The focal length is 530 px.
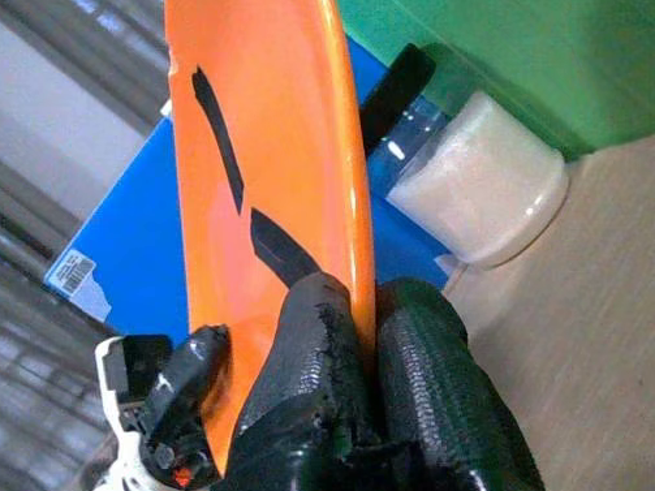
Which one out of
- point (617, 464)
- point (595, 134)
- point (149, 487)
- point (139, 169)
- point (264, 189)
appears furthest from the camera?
point (139, 169)

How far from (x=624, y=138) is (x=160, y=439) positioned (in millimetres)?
346

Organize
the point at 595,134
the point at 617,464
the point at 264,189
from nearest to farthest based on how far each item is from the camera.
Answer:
1. the point at 264,189
2. the point at 617,464
3. the point at 595,134

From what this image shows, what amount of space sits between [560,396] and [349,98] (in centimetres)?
23.4

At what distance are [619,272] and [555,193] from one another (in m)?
0.11

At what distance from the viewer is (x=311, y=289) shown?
8.2cm

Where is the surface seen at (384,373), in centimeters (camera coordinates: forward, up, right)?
(7.2, -1.8, 0.8)

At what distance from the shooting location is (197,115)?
23.2cm

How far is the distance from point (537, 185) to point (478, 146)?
0.168 feet

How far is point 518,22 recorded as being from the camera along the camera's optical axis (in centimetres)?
32.5

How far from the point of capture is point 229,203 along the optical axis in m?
0.21

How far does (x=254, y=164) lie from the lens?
175 millimetres

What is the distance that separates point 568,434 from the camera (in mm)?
240

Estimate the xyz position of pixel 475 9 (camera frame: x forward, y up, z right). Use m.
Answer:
(0.339, 0.151, 0.095)

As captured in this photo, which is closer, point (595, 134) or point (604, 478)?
point (604, 478)

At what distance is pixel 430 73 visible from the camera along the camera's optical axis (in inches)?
15.22

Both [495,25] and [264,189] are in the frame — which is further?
[495,25]

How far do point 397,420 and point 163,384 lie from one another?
0.23 meters

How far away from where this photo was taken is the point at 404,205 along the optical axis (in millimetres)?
421

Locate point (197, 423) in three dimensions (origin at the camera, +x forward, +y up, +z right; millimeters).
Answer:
(282, -97, -71)

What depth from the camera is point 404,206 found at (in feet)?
1.39

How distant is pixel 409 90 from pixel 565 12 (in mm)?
117

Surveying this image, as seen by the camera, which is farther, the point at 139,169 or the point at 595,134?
the point at 139,169
